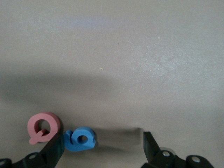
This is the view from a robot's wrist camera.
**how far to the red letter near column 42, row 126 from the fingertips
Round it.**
Approximately 3 inches.

